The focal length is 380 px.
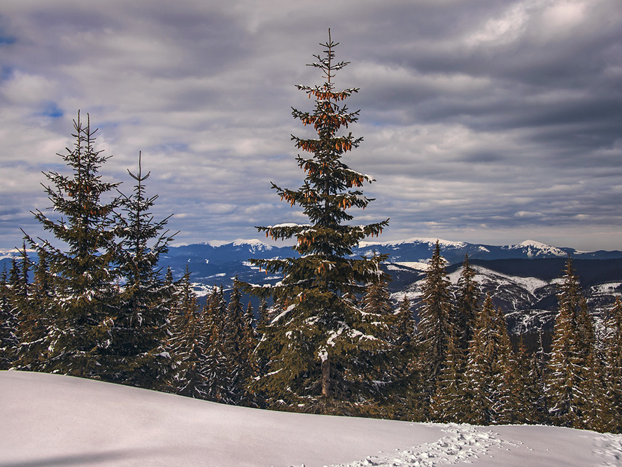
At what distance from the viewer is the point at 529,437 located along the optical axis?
970 centimetres

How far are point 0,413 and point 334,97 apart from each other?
1205 cm

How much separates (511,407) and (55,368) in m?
31.7

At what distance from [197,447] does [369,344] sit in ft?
20.8

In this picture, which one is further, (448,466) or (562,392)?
(562,392)

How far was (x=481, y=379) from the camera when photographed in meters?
27.0

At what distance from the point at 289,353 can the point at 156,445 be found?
259 inches

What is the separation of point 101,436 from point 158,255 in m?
11.5

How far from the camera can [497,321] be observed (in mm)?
33808

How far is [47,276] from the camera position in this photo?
51.1 feet

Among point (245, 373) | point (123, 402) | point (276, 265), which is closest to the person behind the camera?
point (123, 402)

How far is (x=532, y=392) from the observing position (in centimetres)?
3875

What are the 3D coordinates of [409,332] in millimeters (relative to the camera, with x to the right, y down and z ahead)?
(8463, 8438, 32442)

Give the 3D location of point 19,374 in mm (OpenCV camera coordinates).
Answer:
(-6637, 3223, 8963)

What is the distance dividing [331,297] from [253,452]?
6858 mm

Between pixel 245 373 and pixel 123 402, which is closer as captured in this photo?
pixel 123 402

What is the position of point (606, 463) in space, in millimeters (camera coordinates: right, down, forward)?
(6196, 4817, 7795)

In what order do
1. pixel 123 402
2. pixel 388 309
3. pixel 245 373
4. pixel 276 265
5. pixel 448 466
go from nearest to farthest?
pixel 448 466, pixel 123 402, pixel 276 265, pixel 388 309, pixel 245 373

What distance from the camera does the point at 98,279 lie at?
614 inches

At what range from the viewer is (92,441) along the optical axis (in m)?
6.32

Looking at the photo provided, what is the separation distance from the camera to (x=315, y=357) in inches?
492

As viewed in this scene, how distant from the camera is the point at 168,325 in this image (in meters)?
17.2

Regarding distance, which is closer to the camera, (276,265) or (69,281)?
(276,265)
